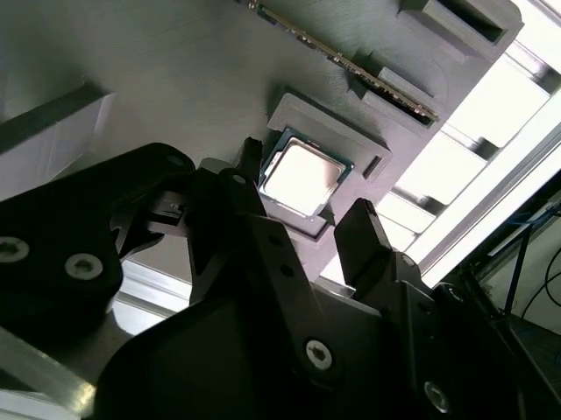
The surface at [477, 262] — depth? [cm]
About 116.0 centimetres

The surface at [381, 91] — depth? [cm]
About 13.6 centimetres

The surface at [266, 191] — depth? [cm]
About 16.9 centimetres

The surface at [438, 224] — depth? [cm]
About 20.4 centimetres

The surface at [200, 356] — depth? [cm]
About 6.1 centimetres

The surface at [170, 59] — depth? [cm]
About 15.0 centimetres

